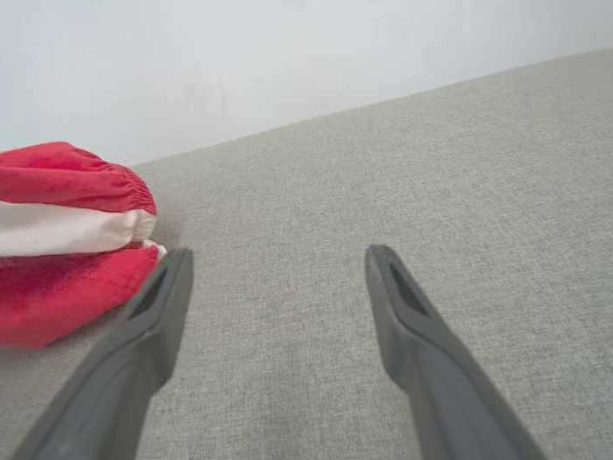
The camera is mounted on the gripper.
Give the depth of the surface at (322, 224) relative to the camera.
That's 26.7 cm.

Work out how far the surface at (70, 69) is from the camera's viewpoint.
It's roughly 59.4 cm from the lens.

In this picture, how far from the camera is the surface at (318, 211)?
Around 27.9 cm.

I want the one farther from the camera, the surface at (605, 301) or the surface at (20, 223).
The surface at (20, 223).

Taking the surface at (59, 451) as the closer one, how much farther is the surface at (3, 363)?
That's about 17.5 cm.

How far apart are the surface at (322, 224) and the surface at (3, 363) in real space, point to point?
It comes to 20.2 cm.

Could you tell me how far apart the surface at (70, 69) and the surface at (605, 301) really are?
Somewhere around 66.4 cm.

